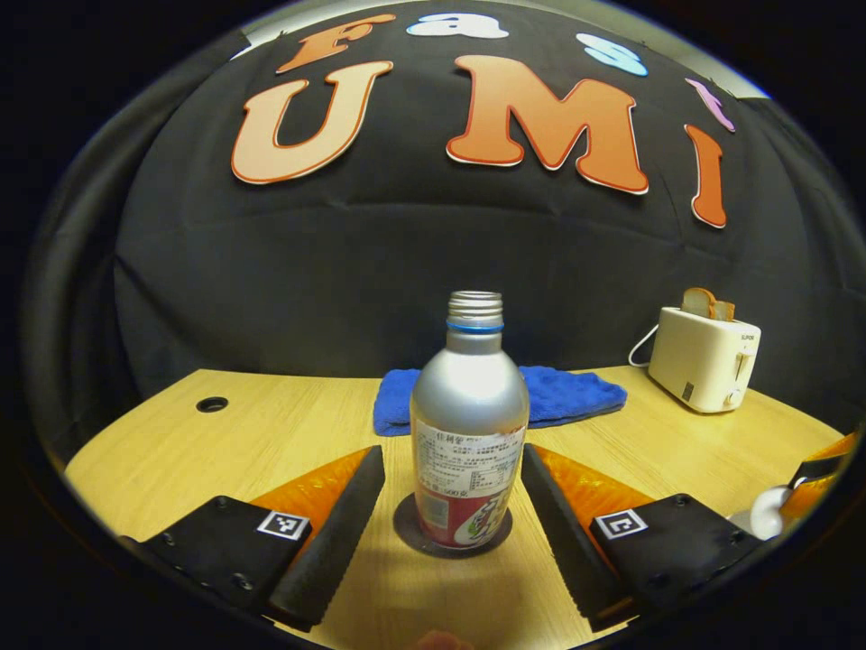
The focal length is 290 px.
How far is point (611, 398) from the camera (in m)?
0.307
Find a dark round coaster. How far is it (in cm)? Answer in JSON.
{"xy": [408, 529], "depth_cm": 14.5}
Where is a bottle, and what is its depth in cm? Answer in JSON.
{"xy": [468, 398], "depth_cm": 10.3}
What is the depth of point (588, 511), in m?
0.076
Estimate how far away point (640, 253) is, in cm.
39.6
